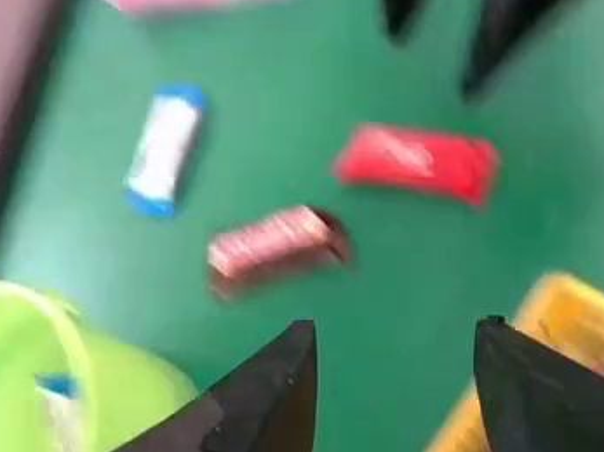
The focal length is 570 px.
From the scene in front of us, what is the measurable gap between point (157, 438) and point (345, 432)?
0.794 feet

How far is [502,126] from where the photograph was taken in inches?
12.25

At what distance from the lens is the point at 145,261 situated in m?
0.377

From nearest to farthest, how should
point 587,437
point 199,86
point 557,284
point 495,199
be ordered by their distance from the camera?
point 587,437 < point 557,284 < point 495,199 < point 199,86

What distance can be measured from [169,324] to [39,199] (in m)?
0.163

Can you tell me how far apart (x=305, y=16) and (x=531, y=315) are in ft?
0.872

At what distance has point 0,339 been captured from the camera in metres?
0.301

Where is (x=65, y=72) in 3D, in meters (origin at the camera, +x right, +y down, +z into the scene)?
(-0.190, -0.124, 0.475)

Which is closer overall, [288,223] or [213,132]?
[288,223]

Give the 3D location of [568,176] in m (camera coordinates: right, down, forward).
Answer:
(0.140, -0.026, 0.287)

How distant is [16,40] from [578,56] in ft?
6.899

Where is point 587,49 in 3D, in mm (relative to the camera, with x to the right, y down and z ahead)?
(161, -99, 307)

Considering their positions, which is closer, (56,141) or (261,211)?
(261,211)

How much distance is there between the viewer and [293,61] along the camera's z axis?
1.271 ft

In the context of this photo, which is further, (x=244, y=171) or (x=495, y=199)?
(x=244, y=171)

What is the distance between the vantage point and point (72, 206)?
420 mm

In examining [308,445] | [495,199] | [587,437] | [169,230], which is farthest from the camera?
[169,230]

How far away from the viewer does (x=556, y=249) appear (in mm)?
276

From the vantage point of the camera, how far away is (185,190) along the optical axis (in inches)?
15.14

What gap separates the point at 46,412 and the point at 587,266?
31.0 centimetres

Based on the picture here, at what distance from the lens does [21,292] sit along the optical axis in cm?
25.6

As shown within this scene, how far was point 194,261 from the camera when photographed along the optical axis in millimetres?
362

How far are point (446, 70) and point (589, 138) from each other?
94 mm
